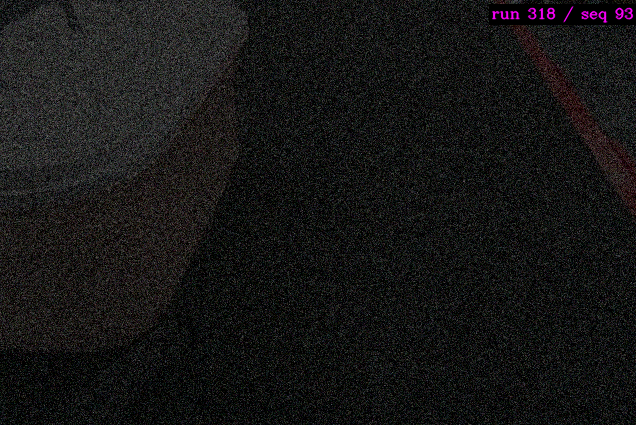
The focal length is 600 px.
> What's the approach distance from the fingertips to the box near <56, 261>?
18cm
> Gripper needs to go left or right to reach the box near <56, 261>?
left
